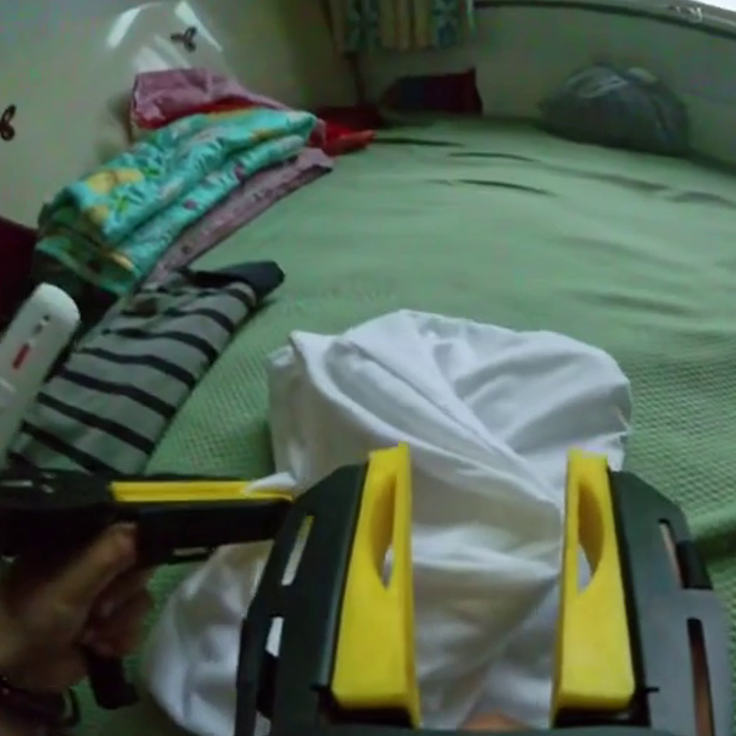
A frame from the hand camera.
Work out how far the spot at pixel (x=434, y=262) is from the camera's viewpoint.

51.8 cm

How far is the spot at pixel (x=705, y=360) from where the picture was taken?

30.1 cm

distance from the spot at pixel (x=434, y=262) to the spot at pixel (x=587, y=145)?

86.5 cm

Please give distance of the spot at pixel (x=705, y=360) from the spot at pixel (x=250, y=401).

44.1 cm

Which sits further from the lens, the spot at pixel (x=250, y=401) or the spot at pixel (x=693, y=508)?

the spot at pixel (x=250, y=401)

Tell me if the spot at pixel (x=403, y=270) is farther away than the spot at pixel (x=587, y=145).

no

How far is the spot at pixel (x=565, y=245) to the spot at pixel (x=403, y=270)?

22.4 cm

